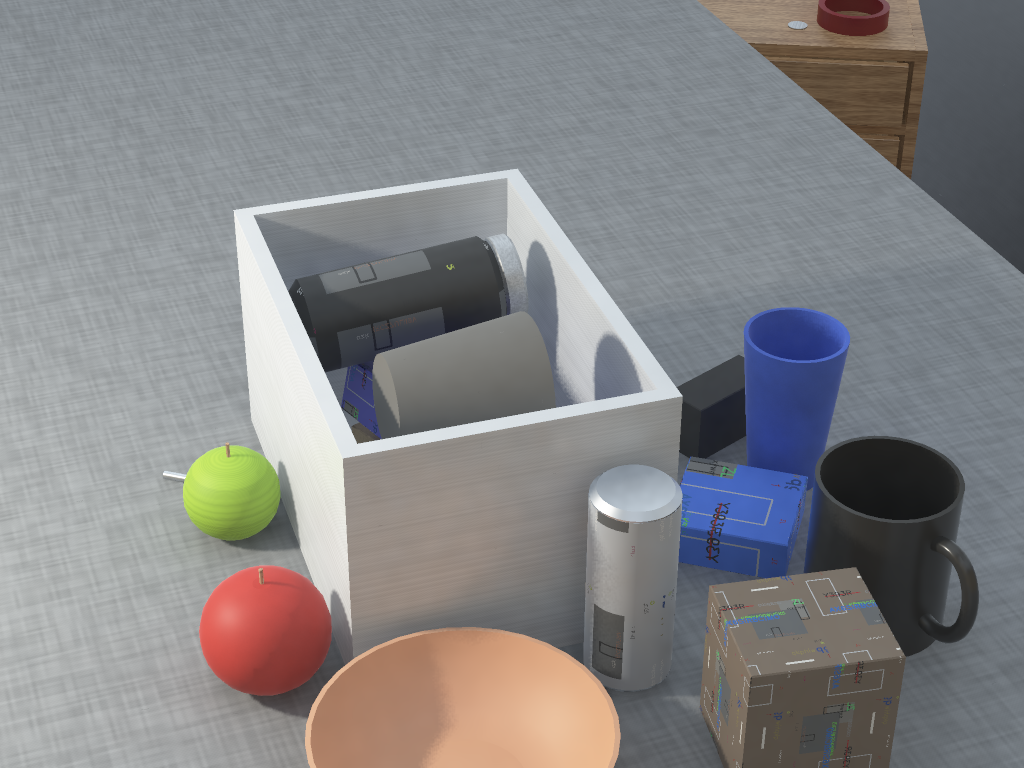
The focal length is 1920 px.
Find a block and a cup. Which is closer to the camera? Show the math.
Block: at (713, 409), depth ≈ 131.9 cm
Cup: at (463, 377), depth ≈ 110.4 cm
Comparison: 110.4 < 131.9
Closer to the camera: cup
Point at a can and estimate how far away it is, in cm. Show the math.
Position in the image: (631, 576)
Edges: (622, 691), (637, 465)
Size in the image = √((637 - 622)² + (691 - 465)²) = 226 px
Physical size ≈ 13.9 cm
Depth = focal length · physical size / size in the image = 1920 · 13.9 / 226 = 118.1 cm
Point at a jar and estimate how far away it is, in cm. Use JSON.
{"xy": [408, 298], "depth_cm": 123.1}
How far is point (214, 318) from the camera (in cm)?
149.3
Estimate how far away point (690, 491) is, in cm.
125.7
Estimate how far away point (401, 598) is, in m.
1.112
